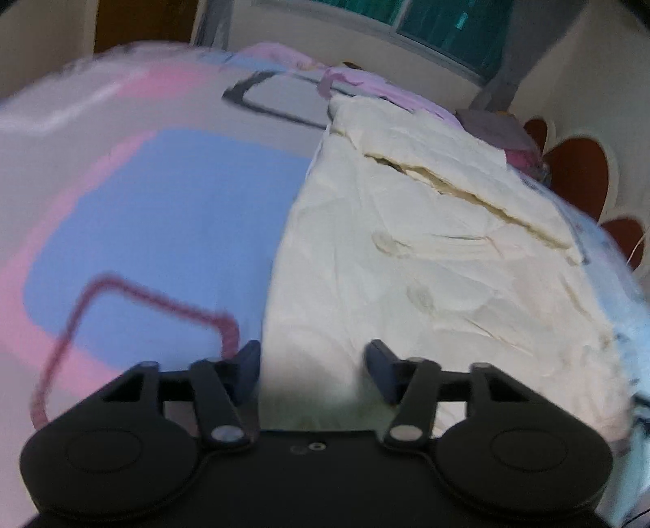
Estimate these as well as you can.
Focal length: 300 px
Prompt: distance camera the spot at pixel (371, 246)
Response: 0.232 meters.

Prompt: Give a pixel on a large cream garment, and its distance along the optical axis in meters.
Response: (426, 244), 0.261 meters

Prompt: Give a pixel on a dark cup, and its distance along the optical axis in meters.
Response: Dark cup not visible.

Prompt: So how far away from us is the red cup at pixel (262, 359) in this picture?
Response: Not found.

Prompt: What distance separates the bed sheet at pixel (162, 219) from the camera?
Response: 0.203 meters.

